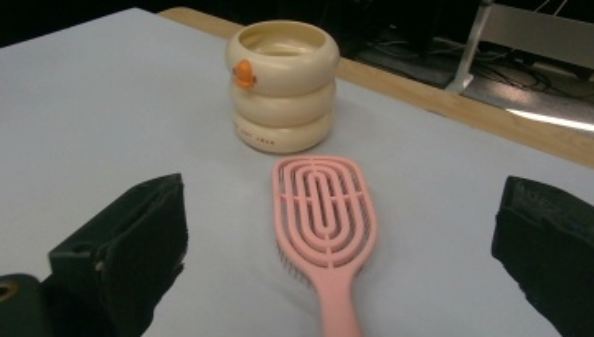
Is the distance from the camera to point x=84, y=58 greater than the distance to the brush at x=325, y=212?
Yes
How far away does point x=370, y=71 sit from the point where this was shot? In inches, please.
20.6 inches
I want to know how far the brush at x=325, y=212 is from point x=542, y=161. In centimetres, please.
24.8 centimetres
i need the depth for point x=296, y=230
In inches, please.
9.6 inches
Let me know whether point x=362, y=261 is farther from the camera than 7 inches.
Yes
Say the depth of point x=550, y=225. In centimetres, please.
7.2 centimetres
